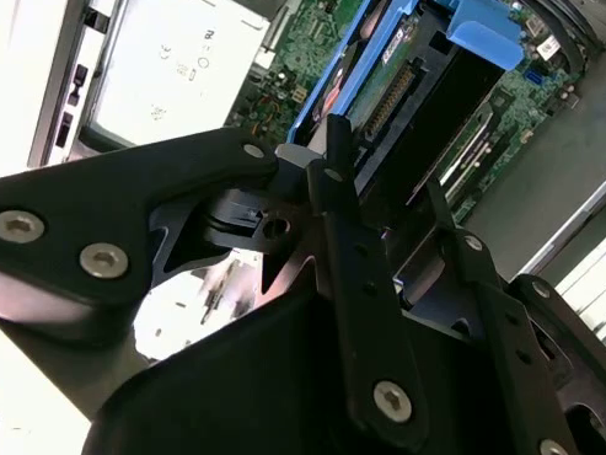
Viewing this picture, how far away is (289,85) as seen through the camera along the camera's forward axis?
1.417ft

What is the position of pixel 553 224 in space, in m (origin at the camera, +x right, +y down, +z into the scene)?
(0.182, -0.002, 0.341)

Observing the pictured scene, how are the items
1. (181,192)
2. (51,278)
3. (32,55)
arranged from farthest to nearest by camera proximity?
(32,55)
(181,192)
(51,278)

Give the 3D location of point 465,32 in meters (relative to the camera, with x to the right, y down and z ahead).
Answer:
(0.039, -0.046, 0.111)

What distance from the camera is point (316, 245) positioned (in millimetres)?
95

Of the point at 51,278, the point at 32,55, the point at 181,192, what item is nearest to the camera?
the point at 51,278

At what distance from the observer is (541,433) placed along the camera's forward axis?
2.82 inches

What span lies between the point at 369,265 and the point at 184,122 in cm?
25.0

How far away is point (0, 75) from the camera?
11.20 inches

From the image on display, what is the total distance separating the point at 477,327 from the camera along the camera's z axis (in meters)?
0.09

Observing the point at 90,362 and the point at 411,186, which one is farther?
the point at 411,186

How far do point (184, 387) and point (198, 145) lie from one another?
2.16 inches

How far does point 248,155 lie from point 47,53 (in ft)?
0.76

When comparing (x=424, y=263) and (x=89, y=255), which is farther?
(x=424, y=263)

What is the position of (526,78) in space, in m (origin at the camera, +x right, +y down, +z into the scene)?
(0.196, -0.131, 0.405)

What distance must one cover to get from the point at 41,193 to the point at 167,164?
24 mm

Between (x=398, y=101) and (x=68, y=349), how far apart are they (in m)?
0.10

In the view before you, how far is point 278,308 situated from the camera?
0.273 ft

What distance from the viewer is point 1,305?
6.7 centimetres

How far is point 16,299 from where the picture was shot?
0.07 m

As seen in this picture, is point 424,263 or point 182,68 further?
point 182,68

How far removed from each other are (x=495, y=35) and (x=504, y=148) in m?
0.36

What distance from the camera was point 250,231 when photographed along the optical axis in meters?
0.11
